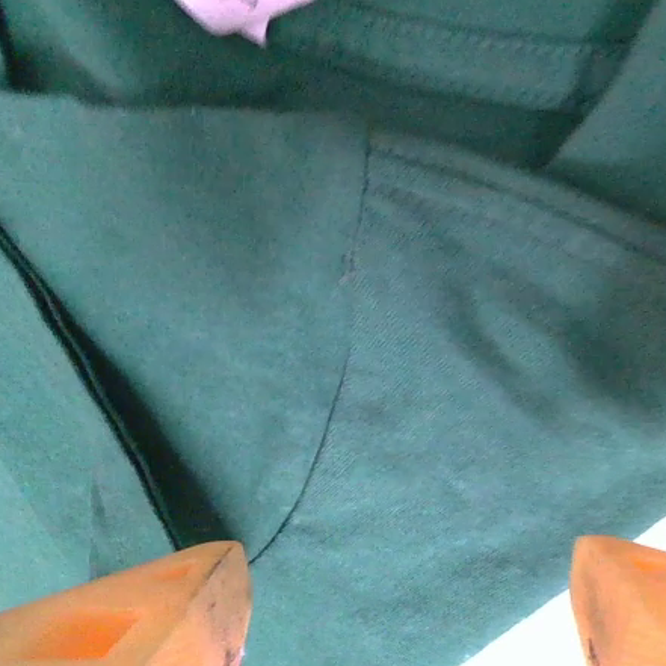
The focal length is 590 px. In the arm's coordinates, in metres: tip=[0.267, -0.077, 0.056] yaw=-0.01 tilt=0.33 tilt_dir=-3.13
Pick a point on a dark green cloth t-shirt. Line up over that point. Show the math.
Dark green cloth t-shirt: pixel (403, 296)
Spot straight below the gripper: (462, 440)
Gap right in the picture ≈ -0.013 m
Gap up in the picture ≈ 0.030 m
Picture right, in the arm's axes = (cos(yaw), sin(yaw)) = (cos(-0.01), sin(-0.01)) = (1.000, -0.010)
Picture up, in the arm's axes = (-sin(yaw), cos(yaw)) = (0.010, 1.000)
Move = gap right * picture right + gap up * picture up = -0.013 * (1.000, -0.010) + 0.030 * (0.010, 1.000) = (-0.013, 0.030) m
New position = tip + move = (0.267, -0.077) + (-0.013, 0.030) = (0.254, -0.047) m
Distance to move = sqrt((-0.013)^2 + 0.030^2) = 0.033 m
Lined up before moving (within 0.02 m)? 0.033 >= 0.02, so no
